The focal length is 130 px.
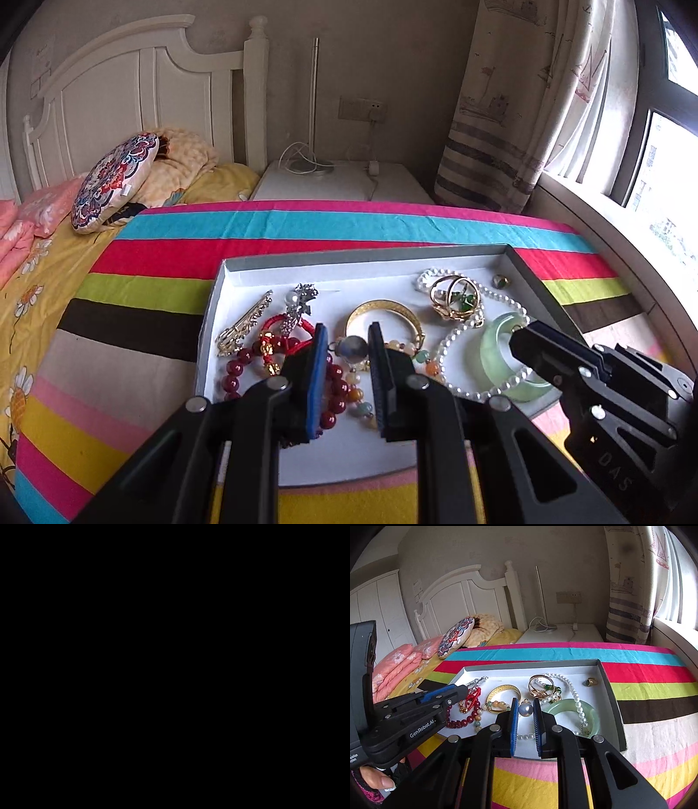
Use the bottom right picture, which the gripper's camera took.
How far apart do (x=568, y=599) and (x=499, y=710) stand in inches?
36.31

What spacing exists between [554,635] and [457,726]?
2.423ft

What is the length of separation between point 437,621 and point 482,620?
0.760 m

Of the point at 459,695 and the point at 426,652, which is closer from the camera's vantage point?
the point at 459,695

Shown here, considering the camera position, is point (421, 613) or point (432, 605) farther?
point (421, 613)

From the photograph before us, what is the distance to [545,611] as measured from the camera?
0.869m

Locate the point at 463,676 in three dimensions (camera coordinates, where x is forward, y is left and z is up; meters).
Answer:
(0.287, 0.140, -0.015)

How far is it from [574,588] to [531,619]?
1.350 feet

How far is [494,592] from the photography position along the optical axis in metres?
0.913

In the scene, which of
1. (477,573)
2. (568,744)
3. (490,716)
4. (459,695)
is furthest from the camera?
(477,573)

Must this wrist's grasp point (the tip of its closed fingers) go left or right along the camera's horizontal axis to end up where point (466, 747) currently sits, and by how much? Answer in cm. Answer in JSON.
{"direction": "left", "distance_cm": 3.5}

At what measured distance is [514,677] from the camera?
26.7 cm

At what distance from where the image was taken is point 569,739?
0.215 feet

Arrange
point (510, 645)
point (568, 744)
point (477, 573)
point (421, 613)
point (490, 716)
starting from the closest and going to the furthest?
1. point (568, 744)
2. point (490, 716)
3. point (510, 645)
4. point (477, 573)
5. point (421, 613)

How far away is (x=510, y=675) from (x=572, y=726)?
0.160m

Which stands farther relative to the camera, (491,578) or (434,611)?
(434,611)

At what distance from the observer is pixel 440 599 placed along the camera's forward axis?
1067 mm

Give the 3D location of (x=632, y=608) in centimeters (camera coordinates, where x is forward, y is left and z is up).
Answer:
(44.8, -52.3, 30.1)

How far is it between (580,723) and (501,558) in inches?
44.75

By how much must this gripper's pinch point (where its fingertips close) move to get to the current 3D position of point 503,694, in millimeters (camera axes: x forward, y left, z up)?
(105, 39, -8)

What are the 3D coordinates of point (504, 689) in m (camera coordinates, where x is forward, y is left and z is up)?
(0.242, 0.037, -0.036)

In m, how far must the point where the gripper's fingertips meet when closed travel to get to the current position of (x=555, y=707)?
0.057

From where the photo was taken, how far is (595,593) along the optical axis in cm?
74.2

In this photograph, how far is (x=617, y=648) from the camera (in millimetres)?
290

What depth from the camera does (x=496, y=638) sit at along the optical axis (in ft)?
3.063

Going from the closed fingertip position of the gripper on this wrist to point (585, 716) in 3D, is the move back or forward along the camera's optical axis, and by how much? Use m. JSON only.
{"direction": "forward", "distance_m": 0.022}

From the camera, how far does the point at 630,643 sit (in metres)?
0.524
